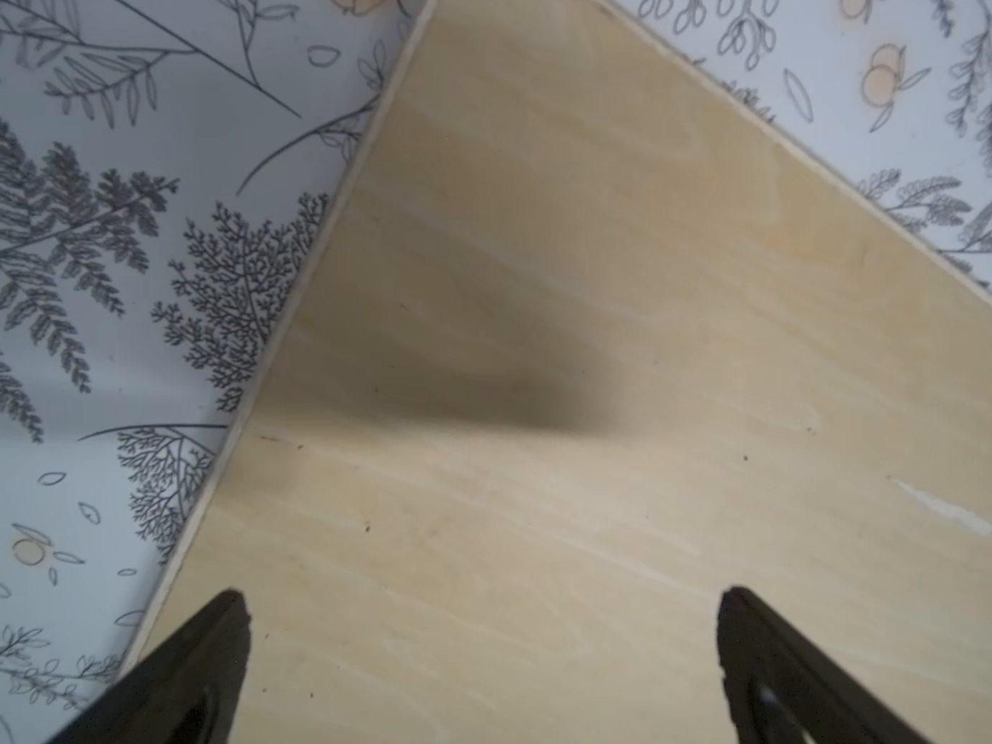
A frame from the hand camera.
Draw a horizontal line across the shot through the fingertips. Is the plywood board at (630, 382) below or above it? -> Above
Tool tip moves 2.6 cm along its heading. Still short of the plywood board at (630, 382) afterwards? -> Yes
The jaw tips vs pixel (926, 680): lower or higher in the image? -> Higher
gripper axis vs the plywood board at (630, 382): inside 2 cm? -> No
